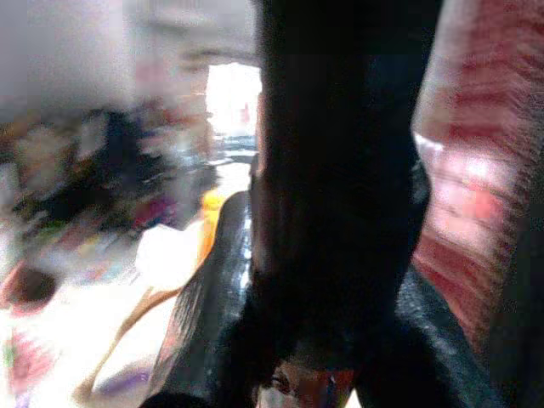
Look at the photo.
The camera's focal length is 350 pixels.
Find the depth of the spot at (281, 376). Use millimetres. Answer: About 68 millimetres
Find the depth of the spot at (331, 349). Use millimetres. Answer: About 62 millimetres
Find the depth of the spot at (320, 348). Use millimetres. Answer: About 62 millimetres
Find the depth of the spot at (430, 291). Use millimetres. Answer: About 63 millimetres
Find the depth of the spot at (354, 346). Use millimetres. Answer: About 61 millimetres
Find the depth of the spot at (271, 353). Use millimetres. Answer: About 65 millimetres
